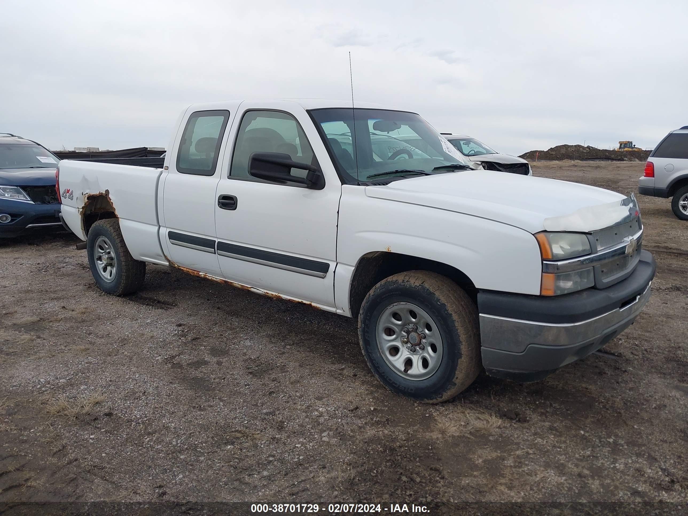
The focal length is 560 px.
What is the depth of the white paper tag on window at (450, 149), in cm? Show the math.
Opposite edges: (438, 138), (466, 164)
Real size ≈ 32.3 cm
Size in the image = √((466 - 438)² + (164 - 138)²) = 38 px
Depth = focal length × real size / size in the image = 560 × 32.3 / 38 = 476.0 cm
